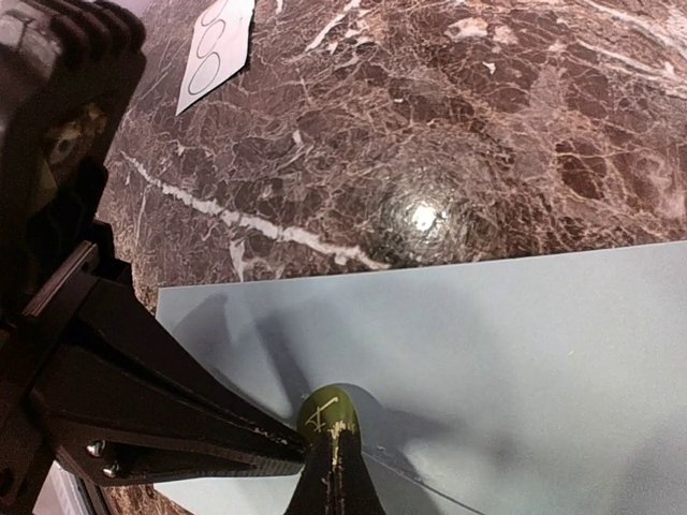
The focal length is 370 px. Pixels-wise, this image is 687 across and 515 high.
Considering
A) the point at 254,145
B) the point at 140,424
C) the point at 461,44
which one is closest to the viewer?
the point at 140,424

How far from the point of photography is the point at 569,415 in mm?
75

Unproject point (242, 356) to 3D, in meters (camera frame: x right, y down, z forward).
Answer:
(-0.036, 0.038, 0.138)

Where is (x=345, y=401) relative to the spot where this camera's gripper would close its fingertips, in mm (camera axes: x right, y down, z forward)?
(3, -8, 14)

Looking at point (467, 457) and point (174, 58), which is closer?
point (467, 457)

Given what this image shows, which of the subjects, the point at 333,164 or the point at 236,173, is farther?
the point at 236,173

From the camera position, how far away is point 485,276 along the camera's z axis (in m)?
0.096

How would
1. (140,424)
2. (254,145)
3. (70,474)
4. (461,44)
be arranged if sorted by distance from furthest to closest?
(70,474)
(254,145)
(461,44)
(140,424)

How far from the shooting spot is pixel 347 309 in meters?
0.117

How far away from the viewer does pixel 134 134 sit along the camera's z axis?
0.254m

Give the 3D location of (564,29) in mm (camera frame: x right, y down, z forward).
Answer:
(80, -79, 93)

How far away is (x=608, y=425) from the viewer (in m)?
0.068

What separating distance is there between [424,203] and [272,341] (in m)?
0.072

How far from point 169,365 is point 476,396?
84 mm

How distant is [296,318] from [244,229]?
0.049 m

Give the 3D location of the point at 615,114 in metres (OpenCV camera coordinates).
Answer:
(0.083, -0.043, 0.081)

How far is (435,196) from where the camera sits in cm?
10.9

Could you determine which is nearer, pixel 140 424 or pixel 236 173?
pixel 140 424

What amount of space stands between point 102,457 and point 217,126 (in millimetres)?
166

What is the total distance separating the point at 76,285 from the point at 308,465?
0.263 feet

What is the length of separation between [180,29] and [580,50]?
1.024ft

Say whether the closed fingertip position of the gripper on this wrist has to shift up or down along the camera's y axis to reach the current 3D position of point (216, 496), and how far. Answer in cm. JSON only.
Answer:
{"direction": "down", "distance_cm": 5.0}

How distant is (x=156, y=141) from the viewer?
0.739 feet

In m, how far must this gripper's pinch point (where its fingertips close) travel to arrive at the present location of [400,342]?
0.035

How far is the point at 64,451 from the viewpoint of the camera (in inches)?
2.92

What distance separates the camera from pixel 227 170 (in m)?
0.169

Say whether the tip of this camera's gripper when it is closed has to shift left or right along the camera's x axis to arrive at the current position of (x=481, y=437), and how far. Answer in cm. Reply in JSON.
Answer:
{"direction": "right", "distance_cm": 3.9}
